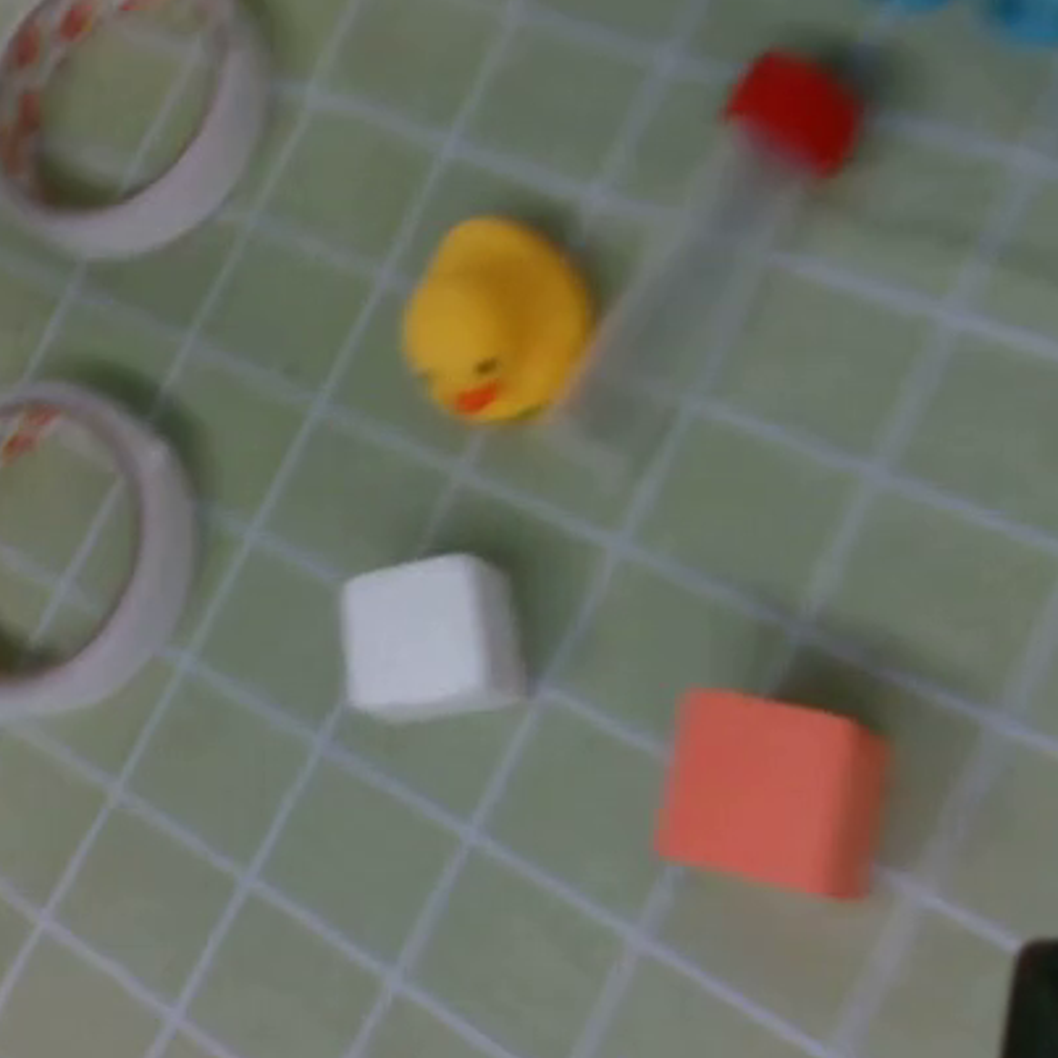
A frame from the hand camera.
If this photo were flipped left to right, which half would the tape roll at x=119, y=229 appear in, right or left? Right
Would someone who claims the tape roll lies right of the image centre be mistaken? Yes
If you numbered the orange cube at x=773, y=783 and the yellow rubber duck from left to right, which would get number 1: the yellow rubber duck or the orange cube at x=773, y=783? The yellow rubber duck
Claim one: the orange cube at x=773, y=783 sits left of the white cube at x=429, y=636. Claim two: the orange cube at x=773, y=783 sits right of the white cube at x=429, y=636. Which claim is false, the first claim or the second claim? The first claim
